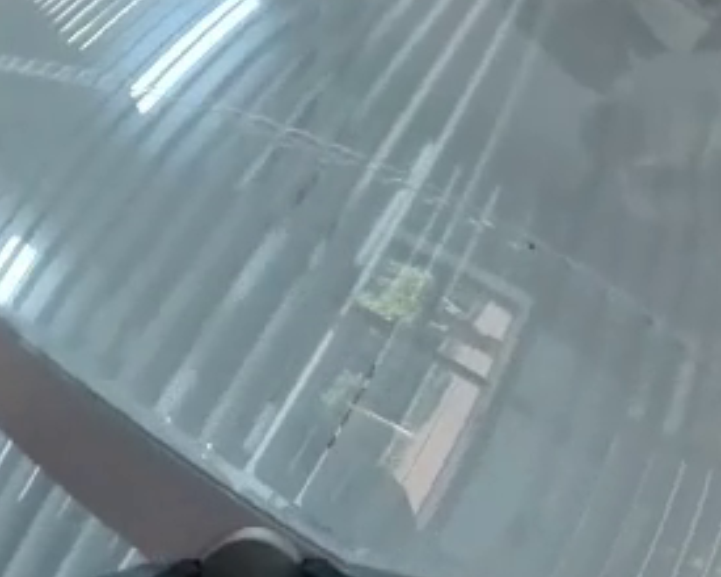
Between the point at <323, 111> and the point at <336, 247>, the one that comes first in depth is the point at <336, 247>.
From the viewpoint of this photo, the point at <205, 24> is 0.214 m away.
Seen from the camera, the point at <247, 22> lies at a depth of 0.215 m.
